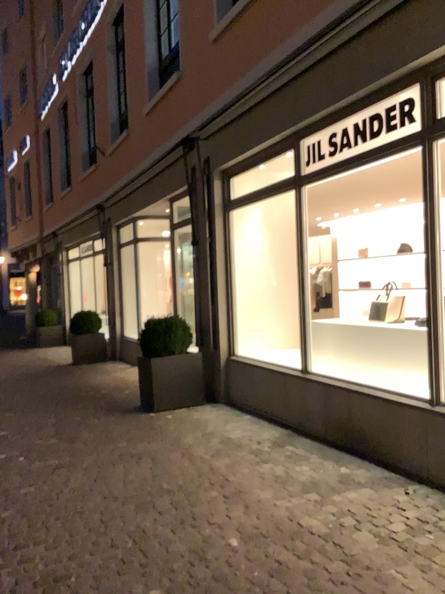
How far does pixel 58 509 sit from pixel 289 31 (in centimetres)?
399

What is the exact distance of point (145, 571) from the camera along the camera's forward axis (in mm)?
2684

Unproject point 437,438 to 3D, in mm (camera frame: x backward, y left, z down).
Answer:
(-3560, -1312, 861)

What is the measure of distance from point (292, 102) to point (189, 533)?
3.47 metres

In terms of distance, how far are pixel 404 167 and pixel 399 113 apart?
0.55 meters

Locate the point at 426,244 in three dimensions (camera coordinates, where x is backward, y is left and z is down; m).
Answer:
(-3.60, -1.26, -0.33)

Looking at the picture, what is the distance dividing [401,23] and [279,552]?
3089 mm

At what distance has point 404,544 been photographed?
2.77 m

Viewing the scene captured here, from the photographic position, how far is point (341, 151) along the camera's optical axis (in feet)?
14.8

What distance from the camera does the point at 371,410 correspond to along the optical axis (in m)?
4.19

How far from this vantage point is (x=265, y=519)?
3.17 meters

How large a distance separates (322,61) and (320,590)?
3595 mm

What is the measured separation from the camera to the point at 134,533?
122 inches

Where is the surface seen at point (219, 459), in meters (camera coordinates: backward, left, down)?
(-4.33, 0.03, 1.21)

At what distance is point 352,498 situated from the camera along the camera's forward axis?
340cm

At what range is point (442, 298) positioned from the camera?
3634 mm

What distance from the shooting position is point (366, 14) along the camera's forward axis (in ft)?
12.1
